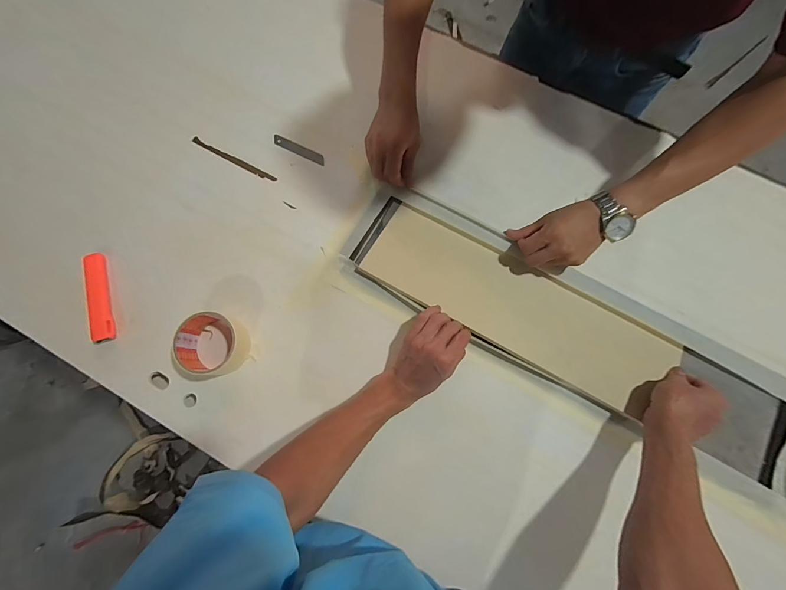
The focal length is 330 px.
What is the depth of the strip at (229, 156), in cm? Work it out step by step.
Edge pixels: (192, 138), (276, 181)
Actual size parallel to the image plane ≈ 16.3 cm
Size in the image = √((276 - 192)² + (181 - 138)²) = 94 px
Distance = focal length · actual size / size in the image = 330 · 16.3 / 94 = 57.2 cm
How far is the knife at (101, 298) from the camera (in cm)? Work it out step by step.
Edge pixels: (92, 253), (104, 342)
Actual size parallel to the image plane ≈ 13.4 cm
Size in the image = √((104 - 92)² + (342 - 253)²) = 90 px
Distance = focal length · actual size / size in the image = 330 · 13.4 / 90 = 49.1 cm
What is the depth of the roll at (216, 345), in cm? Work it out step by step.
Edge pixels: (172, 345), (250, 345)
Actual size parallel to the image plane ≈ 11.1 cm
Size in the image = 250 - 172 = 78 px
Distance = focal length · actual size / size in the image = 330 · 11.1 / 78 = 47.0 cm
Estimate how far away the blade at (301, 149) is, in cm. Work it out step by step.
Edge pixels: (273, 138), (324, 161)
Actual size parallel to the image plane ≈ 9.7 cm
Size in the image = √((324 - 273)² + (161 - 138)²) = 56 px
Distance = focal length · actual size / size in the image = 330 · 9.7 / 56 = 57.2 cm
